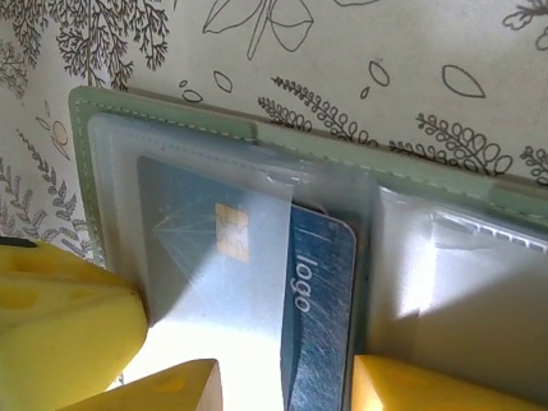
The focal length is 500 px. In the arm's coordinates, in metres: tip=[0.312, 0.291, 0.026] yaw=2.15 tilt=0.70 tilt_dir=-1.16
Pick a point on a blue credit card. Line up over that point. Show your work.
Blue credit card: pixel (318, 321)
Going straight down, the gripper lands at: (314, 360)
Offset right in the image ≈ 0.001 m
Offset up in the image ≈ 0.009 m
Image right, in the arm's axes = (cos(yaw), sin(yaw)) = (cos(2.15), sin(2.15)) = (-0.547, 0.837)
Image up, in the arm's axes = (-sin(yaw), cos(yaw)) = (-0.837, -0.547)
Move = offset right × image right + offset up × image up = 0.001 × (-0.547, 0.837) + 0.009 × (-0.837, -0.547) = (-0.008, -0.004) m
Target = tip + move = (0.312, 0.291) + (-0.008, -0.004) = (0.304, 0.287) m
Length of the move = √((-0.008)² + (-0.004)²) = 0.009 m
Already lined up (within 0.02 m)? 0.009 < 0.02, so yes
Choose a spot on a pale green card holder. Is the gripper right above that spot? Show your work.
Pale green card holder: pixel (535, 206)
Going straight down, the gripper lands at: (314, 360)
Offset right in the image ≈ 0.034 m
Offset up in the image ≈ 0.040 m
Image right, in the arm's axes = (cos(yaw), sin(yaw)) = (cos(2.15), sin(2.15)) = (-0.547, 0.837)
Image up, in the arm's axes = (-sin(yaw), cos(yaw)) = (-0.837, -0.547)
Move = offset right × image right + offset up × image up = 0.034 × (-0.547, 0.837) + 0.040 × (-0.837, -0.547) = (-0.052, 0.007) m
Target = tip + move = (0.312, 0.291) + (-0.052, 0.007) = (0.260, 0.298) m
Length of the move = √((-0.052)² + 0.007²) = 0.052 m
Lined up (within 0.02 m)? 0.052 ≥ 0.02, so no
